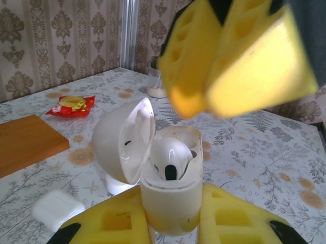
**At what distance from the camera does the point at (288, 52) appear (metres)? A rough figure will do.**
about 0.07 m

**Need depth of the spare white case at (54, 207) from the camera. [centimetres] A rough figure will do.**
about 27 cm

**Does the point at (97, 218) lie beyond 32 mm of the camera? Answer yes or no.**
yes

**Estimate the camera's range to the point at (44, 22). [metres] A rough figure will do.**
about 0.54 m

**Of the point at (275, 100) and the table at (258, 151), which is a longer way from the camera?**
the table at (258, 151)

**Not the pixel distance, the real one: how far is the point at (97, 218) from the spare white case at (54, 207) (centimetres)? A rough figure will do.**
about 24 cm

